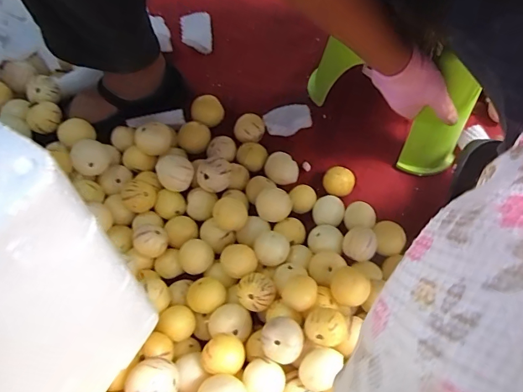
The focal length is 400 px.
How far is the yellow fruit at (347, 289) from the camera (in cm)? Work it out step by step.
Edges: (329, 286), (371, 286)
Real span ~ 5.3 cm
Apparent span = 371 - 329 = 42 px
Distance = focal length * real span / apparent span = 400 * 5.3 / 42 = 50.5 cm
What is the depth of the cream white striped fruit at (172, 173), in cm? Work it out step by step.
Edges: (155, 173), (194, 173)
Real span ~ 5.6 cm
Apparent span = 194 - 155 = 39 px
Distance = focal length * real span / apparent span = 400 * 5.6 / 39 = 57.4 cm
